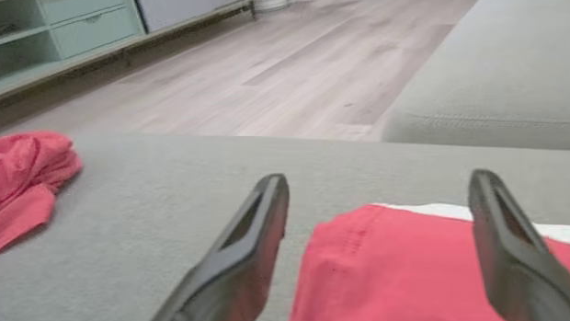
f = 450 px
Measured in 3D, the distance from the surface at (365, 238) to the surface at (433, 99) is 0.43 m.
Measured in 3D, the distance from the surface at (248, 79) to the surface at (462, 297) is 1.90 m.
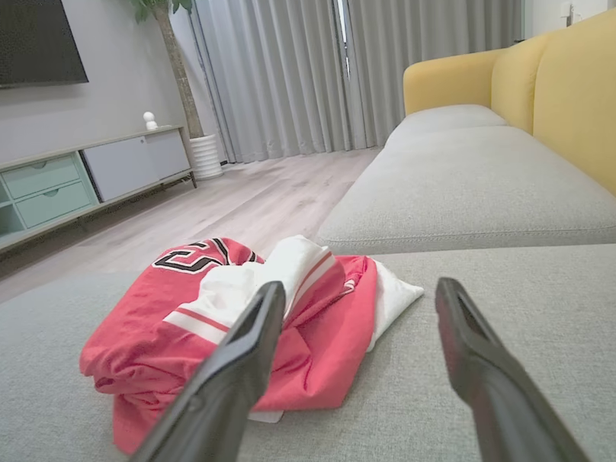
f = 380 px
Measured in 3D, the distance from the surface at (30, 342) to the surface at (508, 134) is 1.30 m.
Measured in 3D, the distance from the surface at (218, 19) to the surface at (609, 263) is 4.10 m.
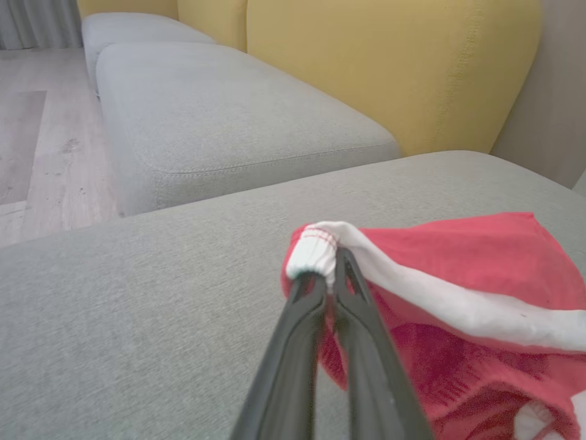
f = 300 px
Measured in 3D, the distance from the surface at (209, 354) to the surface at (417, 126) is 0.69 m.
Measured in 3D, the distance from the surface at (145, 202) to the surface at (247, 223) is 0.27 m.
